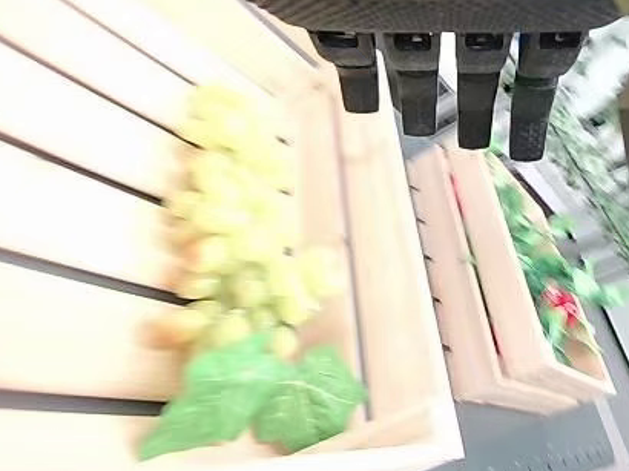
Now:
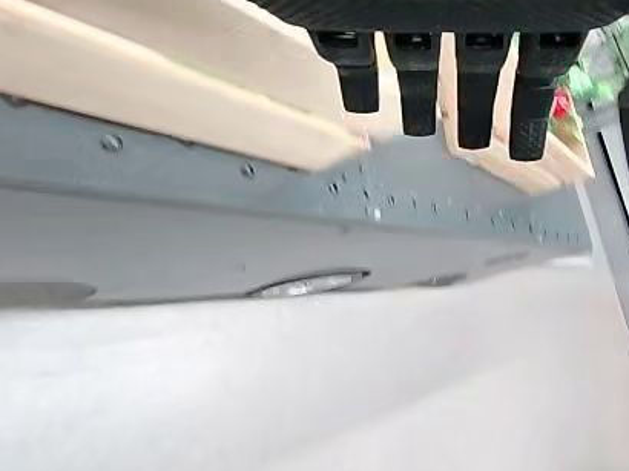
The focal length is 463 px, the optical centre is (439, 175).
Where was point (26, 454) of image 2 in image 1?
out of view
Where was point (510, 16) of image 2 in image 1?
on the gripper
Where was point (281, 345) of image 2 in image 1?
out of view
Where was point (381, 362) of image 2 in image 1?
out of view
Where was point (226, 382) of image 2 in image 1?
out of view
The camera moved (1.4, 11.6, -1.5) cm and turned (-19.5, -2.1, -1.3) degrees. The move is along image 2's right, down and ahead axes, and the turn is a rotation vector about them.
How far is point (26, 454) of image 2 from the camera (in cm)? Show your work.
Same point in image 1: out of view, so can't triangulate
Depth by eye ≈ 46.6 cm
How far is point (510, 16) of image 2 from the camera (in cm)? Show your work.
Same point in image 1: it moves with the camera, so can't triangulate
Depth by eye ≈ 6.8 cm
